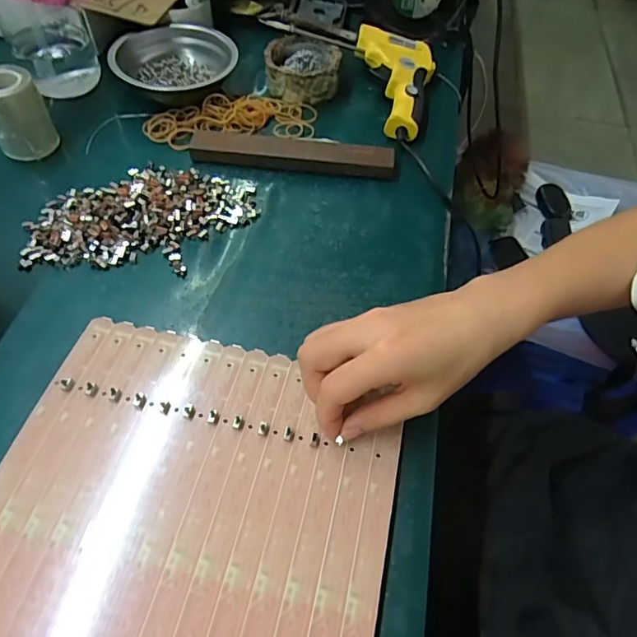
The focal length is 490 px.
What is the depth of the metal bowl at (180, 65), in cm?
52.0
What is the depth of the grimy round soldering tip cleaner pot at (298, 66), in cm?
53.8
